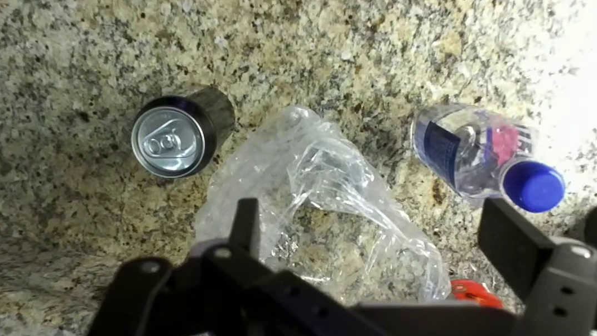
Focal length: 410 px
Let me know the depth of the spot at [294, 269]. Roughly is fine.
roughly 46 centimeters
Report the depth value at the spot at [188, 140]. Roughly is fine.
roughly 30 centimeters
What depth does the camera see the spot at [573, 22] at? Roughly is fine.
roughly 39 centimeters
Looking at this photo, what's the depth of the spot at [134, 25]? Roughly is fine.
roughly 39 centimeters
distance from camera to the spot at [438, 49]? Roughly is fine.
roughly 40 centimeters
